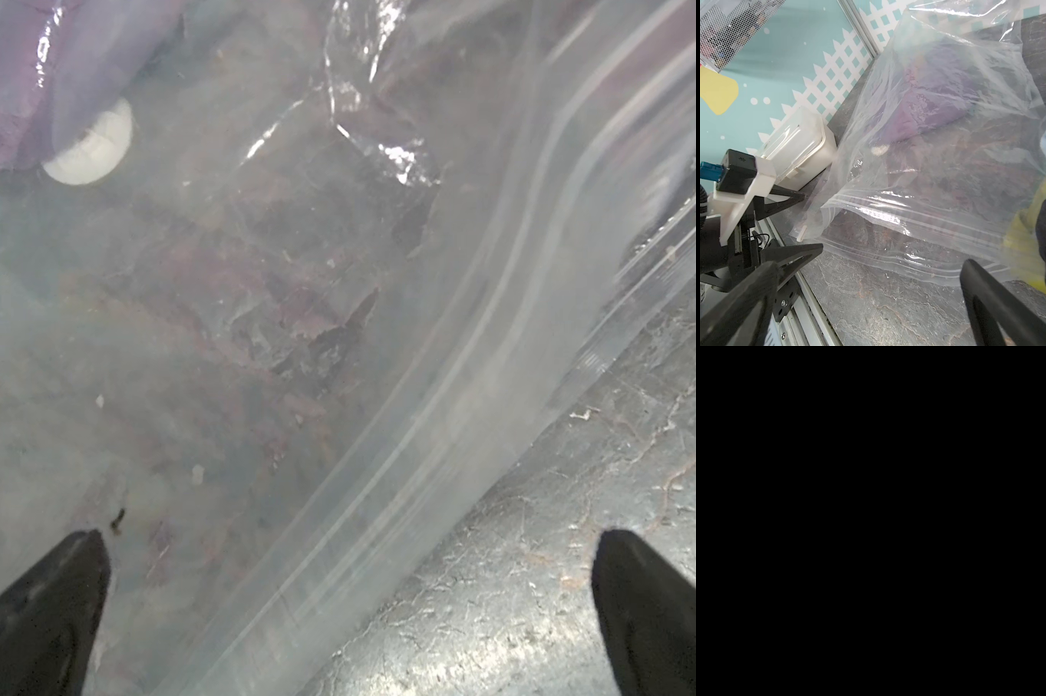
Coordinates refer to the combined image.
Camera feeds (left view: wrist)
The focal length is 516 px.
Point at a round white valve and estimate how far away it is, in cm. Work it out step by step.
Location: (93, 148)
Edge pixels: (61, 183), (133, 118)
Size in pixels = √((133 - 61)² + (183 - 118)²) = 97 px
Actual size ≈ 4.9 cm
Distance from the camera = focal length × actual size / size in pixels = 516 × 4.9 / 97 = 26.1 cm
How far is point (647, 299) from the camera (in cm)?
21.3
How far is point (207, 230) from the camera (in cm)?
25.0
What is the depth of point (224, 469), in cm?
22.5
